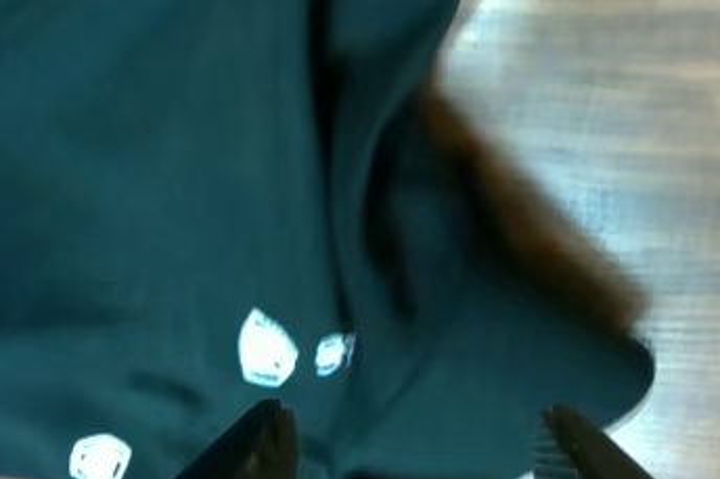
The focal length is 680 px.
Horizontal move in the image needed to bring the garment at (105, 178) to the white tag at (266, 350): right.
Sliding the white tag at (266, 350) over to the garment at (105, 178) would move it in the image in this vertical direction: up.
